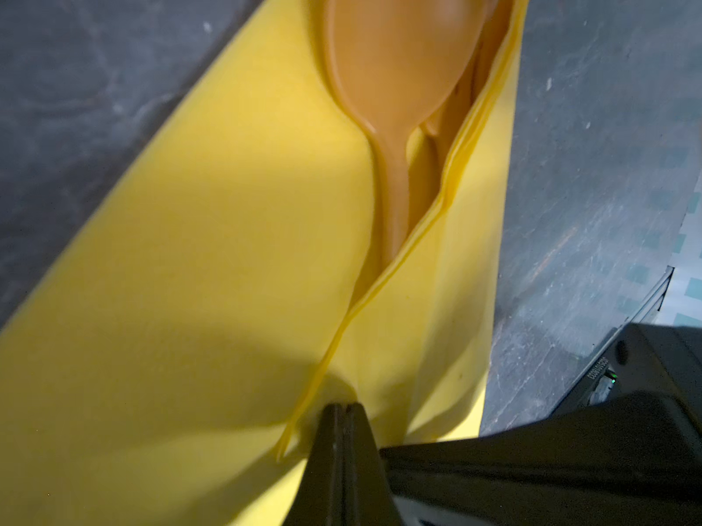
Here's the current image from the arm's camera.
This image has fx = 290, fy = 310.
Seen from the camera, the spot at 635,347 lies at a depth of 4 inches.
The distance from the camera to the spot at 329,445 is 3 inches.
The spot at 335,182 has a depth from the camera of 3 inches.
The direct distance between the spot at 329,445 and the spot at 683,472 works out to 3 inches.
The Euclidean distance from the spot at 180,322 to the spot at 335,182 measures 2 inches.
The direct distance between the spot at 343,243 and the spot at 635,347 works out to 4 inches.
